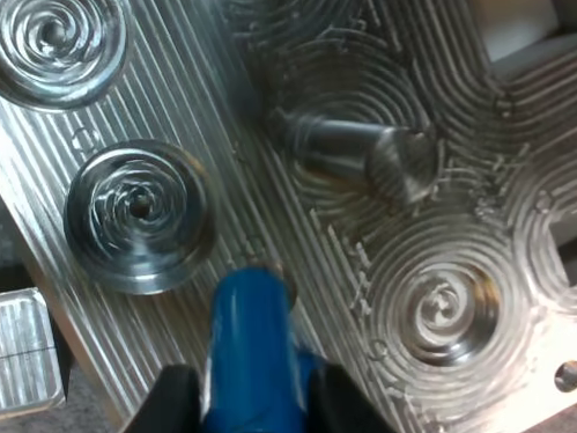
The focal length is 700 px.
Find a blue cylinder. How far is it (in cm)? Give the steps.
Location: (257, 393)
Edge pixels: (209, 373), (300, 373)
Size in the image = 300 - 209 = 91 px
Actual size ≈ 1.4 cm
Depth = focal length * actual size / size in the image = 700 * 1.4 / 91 = 10.8 cm
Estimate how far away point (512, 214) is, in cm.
20.3
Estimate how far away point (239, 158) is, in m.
0.186
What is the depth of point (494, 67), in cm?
20.1
